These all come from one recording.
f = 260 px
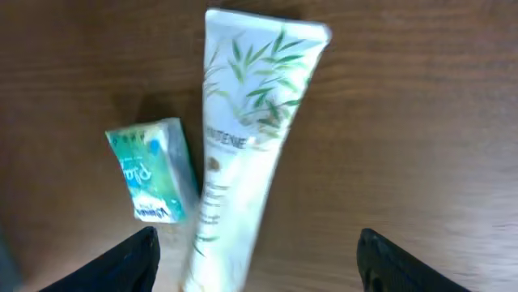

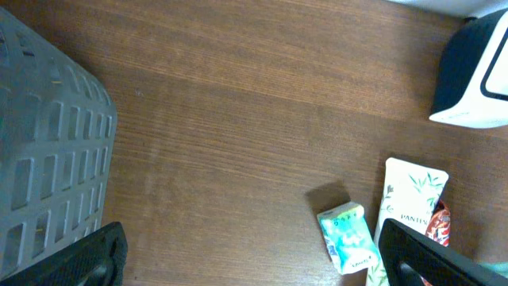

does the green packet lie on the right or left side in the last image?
right
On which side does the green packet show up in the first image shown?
left
